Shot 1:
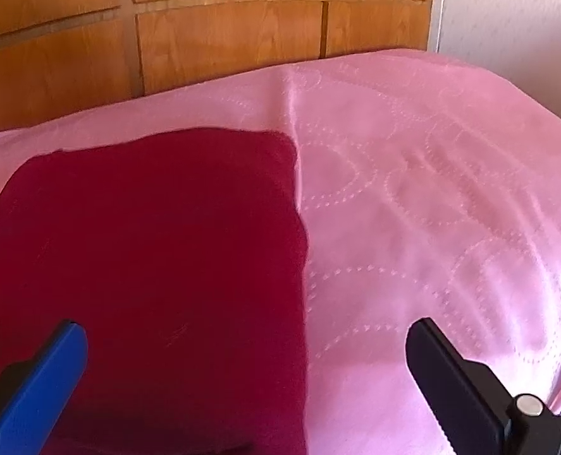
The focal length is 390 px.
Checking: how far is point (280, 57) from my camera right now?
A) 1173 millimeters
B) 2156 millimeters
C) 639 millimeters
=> C
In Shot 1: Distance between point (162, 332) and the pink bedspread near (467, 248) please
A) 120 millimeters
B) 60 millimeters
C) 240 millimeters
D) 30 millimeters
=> C
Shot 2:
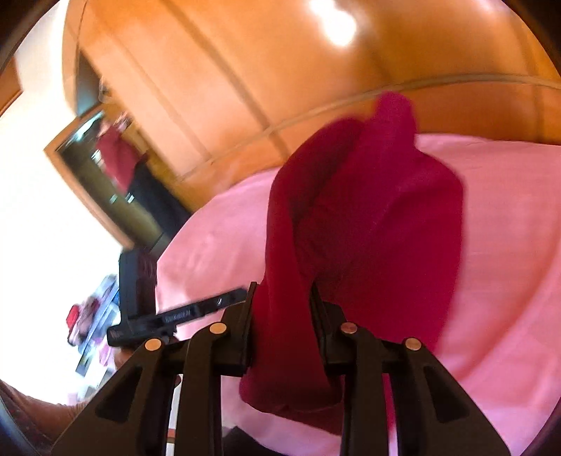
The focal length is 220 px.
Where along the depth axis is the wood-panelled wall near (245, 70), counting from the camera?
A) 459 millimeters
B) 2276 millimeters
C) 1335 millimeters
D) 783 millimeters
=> A
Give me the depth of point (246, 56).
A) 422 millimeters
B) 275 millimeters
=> A
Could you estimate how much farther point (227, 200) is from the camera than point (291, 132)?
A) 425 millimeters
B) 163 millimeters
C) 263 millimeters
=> B
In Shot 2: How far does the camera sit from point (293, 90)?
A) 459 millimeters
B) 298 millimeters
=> A
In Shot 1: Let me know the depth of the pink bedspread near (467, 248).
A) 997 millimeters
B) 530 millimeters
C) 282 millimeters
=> C
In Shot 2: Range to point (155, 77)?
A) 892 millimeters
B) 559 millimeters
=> B
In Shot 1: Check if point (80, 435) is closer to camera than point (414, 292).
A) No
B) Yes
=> B
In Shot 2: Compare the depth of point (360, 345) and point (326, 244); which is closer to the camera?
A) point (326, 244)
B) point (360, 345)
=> B
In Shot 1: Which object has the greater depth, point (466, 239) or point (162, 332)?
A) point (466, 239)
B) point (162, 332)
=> A
